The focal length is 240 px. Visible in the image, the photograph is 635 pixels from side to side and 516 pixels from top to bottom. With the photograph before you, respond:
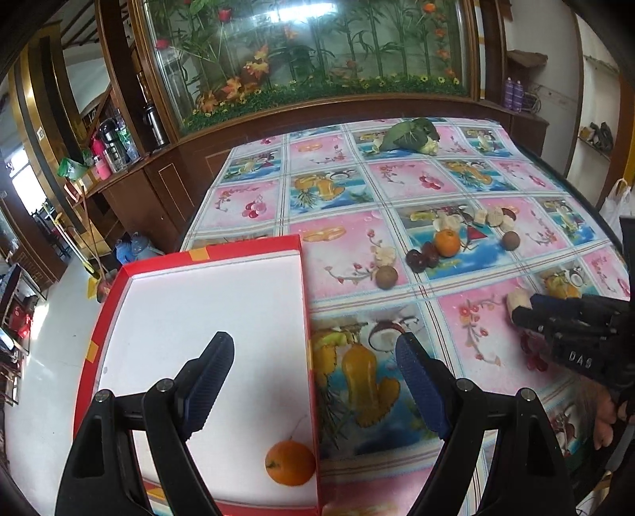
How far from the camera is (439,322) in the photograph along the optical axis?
0.659 feet

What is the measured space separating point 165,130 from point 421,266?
4.863ft

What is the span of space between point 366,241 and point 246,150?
1.461ft

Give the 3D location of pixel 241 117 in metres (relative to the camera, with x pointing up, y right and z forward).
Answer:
(0.799, -0.389, 1.077)

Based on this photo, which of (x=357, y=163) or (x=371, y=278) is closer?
(x=371, y=278)

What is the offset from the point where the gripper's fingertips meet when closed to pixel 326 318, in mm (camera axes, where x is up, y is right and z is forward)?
(-12, 11, 95)

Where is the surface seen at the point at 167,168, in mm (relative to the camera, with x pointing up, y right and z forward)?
(585, -856, 1149)

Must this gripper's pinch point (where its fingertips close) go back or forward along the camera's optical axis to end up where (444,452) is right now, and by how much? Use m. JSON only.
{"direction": "back", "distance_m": 0.087}

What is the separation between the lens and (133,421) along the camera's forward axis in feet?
0.174

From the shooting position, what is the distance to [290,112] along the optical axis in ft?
3.479

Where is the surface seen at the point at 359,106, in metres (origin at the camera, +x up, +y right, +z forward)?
(0.837, 0.230, 1.054)

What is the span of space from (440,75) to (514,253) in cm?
139.6

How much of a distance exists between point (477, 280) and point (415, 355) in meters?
0.188

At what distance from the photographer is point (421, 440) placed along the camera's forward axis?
13.7 centimetres

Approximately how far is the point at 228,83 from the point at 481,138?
1195mm

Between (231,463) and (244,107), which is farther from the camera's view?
(244,107)

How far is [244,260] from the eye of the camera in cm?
28.1

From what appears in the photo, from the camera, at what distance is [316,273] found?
0.266 meters

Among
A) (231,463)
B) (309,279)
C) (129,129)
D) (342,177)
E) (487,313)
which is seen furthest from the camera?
(129,129)

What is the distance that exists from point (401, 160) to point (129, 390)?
547mm

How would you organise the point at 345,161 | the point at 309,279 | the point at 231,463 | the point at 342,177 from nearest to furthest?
the point at 231,463, the point at 309,279, the point at 342,177, the point at 345,161

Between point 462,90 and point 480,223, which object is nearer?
point 480,223

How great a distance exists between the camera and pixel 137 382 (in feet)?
0.603

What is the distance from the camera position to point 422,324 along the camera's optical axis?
203 mm

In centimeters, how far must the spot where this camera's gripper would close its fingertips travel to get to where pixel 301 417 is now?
8.6

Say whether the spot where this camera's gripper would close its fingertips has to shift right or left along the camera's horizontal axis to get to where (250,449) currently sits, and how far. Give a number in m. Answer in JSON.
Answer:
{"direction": "left", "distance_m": 0.050}

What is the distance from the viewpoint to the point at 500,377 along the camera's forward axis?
0.493 ft
